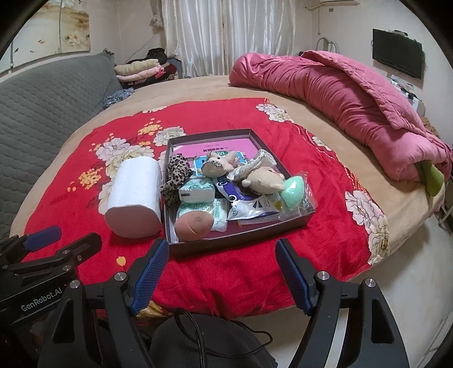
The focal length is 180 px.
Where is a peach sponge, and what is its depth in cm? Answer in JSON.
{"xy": [194, 226], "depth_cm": 20.5}
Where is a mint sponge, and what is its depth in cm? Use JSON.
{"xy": [294, 192], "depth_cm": 24.2}
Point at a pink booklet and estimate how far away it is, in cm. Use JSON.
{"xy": [221, 145], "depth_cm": 43.5}
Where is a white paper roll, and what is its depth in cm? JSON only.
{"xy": [136, 195], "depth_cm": 23.0}
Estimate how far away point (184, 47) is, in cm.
192.5
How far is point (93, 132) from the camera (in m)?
0.601
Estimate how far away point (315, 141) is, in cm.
45.6
